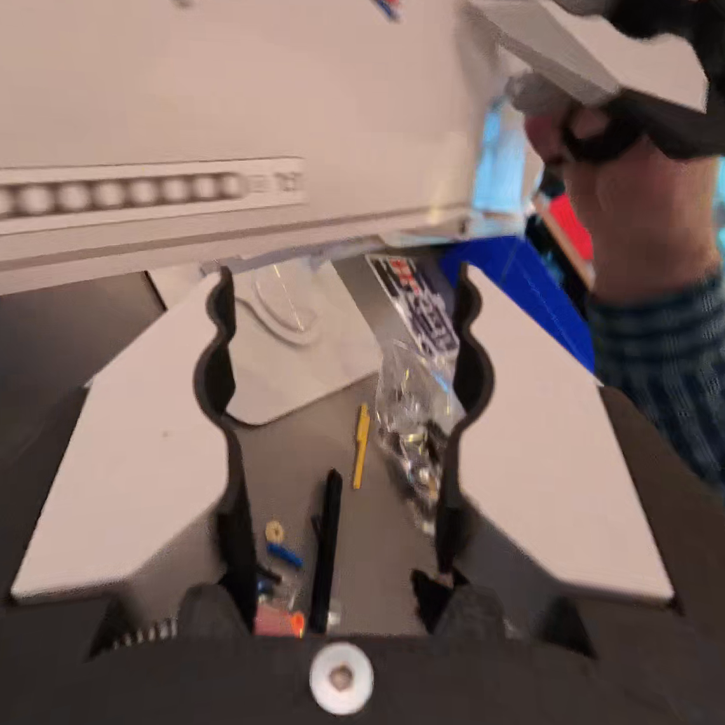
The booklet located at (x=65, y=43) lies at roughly 0.105 m from the camera.
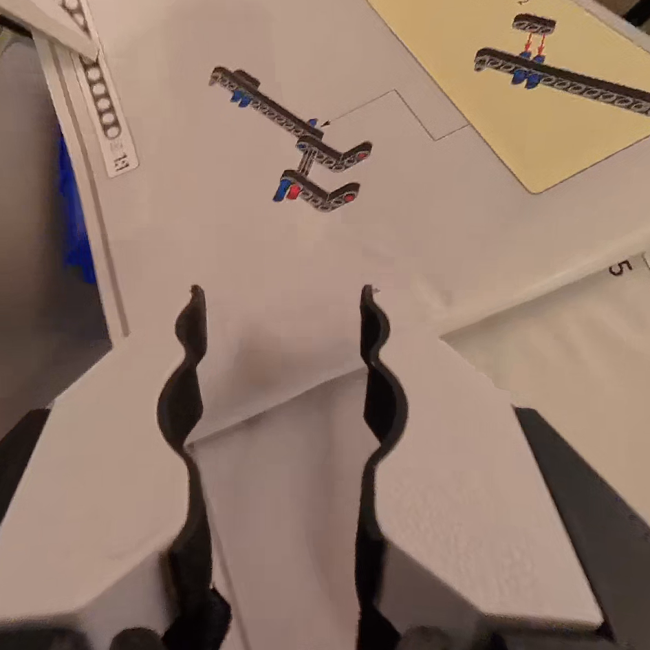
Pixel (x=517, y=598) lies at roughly 0.065 m from the camera.
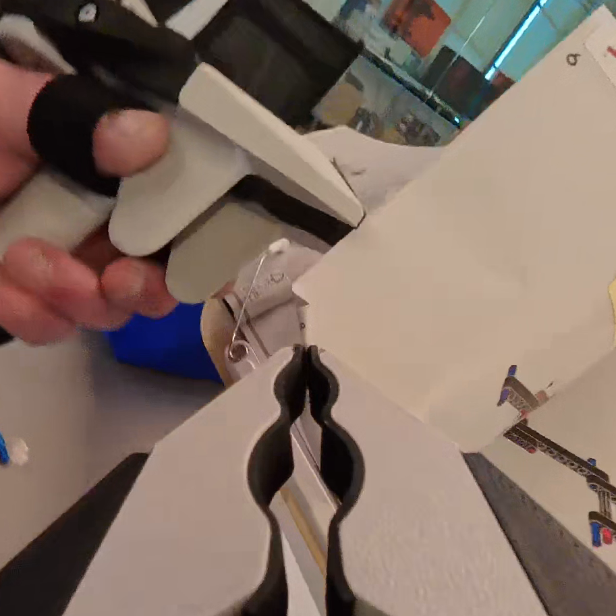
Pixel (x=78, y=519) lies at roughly 0.076 m from the camera.
